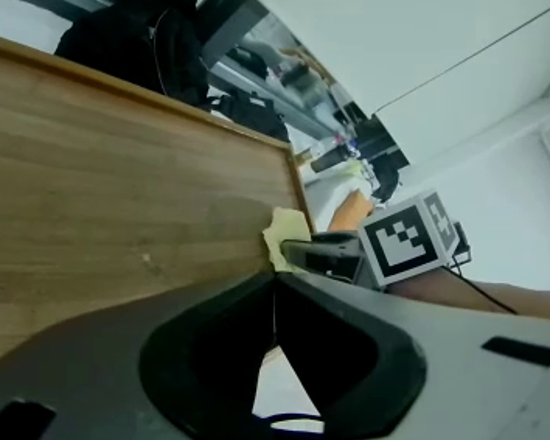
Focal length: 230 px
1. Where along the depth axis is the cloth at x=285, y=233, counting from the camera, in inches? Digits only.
12.7
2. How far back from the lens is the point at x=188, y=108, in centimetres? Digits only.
24.9
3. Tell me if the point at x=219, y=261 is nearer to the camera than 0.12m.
no
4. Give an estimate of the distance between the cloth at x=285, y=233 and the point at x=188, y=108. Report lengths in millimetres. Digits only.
206
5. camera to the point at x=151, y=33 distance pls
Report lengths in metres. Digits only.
0.410
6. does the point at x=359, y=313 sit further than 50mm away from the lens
yes
